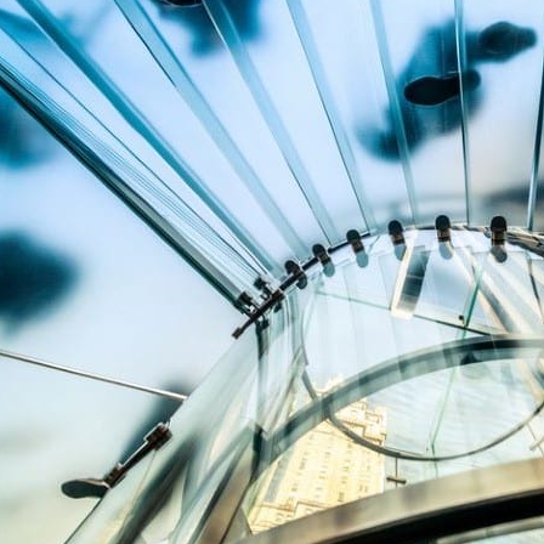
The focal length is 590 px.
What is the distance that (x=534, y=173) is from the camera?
4.64m

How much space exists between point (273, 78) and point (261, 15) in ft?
1.77

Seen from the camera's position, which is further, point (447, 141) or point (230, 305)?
point (230, 305)

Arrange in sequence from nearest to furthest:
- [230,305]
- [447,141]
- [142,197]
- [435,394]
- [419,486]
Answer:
[419,486] < [435,394] < [447,141] < [142,197] < [230,305]

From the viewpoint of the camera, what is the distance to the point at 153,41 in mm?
4476

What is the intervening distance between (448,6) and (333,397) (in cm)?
274

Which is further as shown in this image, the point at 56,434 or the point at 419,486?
the point at 56,434

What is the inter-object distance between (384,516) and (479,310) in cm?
304

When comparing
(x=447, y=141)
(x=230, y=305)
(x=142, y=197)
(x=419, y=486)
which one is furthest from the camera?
(x=230, y=305)

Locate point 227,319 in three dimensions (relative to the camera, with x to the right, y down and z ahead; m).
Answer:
(-0.49, 0.55, 7.15)

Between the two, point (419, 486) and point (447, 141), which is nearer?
point (419, 486)

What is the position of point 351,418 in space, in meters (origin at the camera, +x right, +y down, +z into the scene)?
(0.38, 0.69, 2.84)

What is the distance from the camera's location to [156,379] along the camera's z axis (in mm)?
7775

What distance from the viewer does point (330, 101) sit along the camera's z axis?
4.63 metres

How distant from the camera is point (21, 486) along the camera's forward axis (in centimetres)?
705

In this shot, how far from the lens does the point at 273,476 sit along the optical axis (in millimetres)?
2351

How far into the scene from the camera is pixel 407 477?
214 cm

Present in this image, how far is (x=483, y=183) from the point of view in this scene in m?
5.00

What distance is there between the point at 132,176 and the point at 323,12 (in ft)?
7.97

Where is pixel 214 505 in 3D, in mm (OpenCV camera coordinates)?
(-203, 867, 2335)

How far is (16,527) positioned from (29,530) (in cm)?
14

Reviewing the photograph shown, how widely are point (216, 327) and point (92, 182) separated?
236 centimetres

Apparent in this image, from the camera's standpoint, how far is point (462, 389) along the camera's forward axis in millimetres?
2851
